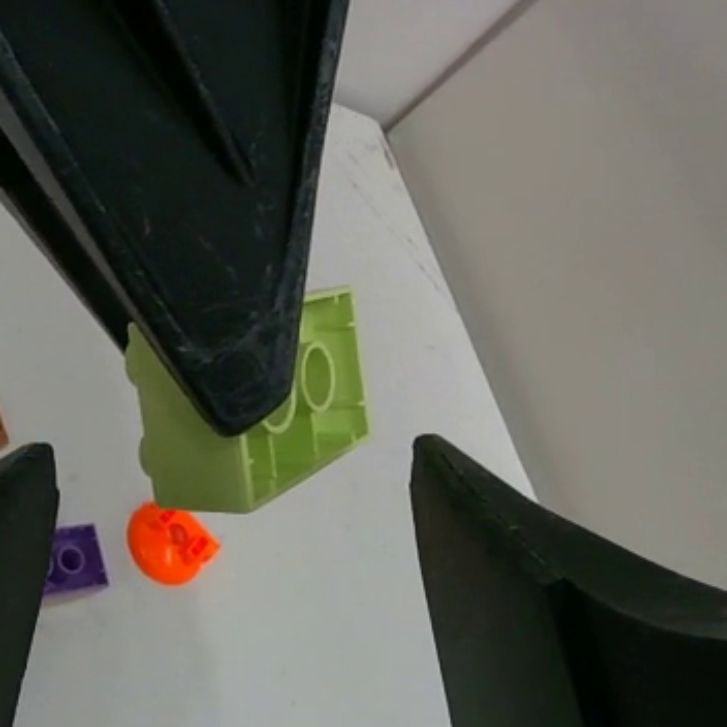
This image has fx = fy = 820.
- A robot reported the small green brick at pixel <205, 471> as the less distant object compared with the rounded orange lego at pixel <168, 542>. Was that report accurate?
- Yes.
- Would panning the wrist camera slightly right bring the rounded orange lego at pixel <168, 542> nearer the image centre?
- No.
- If this scene were split into depth-ordered layers for compositing, would the layer for the small green brick at pixel <205, 471> sit above the layer for the rounded orange lego at pixel <168, 542>?
- Yes.
